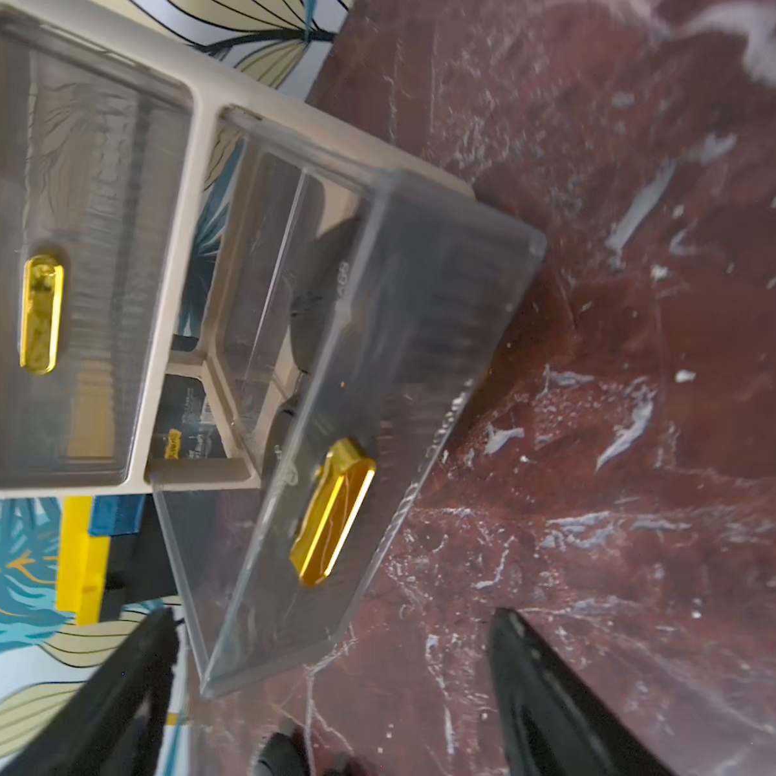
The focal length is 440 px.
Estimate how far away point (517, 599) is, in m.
0.215
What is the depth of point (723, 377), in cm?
15.5
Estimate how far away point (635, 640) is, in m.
0.171
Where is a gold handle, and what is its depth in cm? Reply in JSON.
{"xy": [349, 470], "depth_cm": 12.8}
